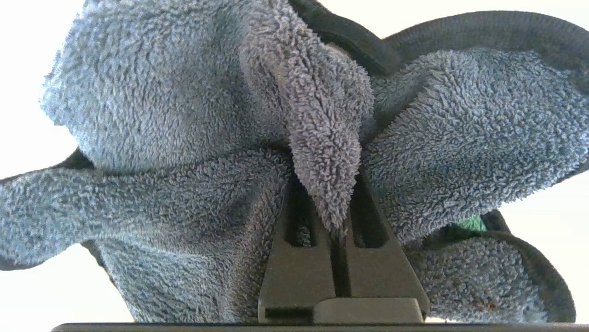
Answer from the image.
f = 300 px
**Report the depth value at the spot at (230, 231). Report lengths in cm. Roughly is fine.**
12cm

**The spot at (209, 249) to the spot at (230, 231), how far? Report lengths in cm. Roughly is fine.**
1cm

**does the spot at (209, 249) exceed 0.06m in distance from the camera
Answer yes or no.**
yes

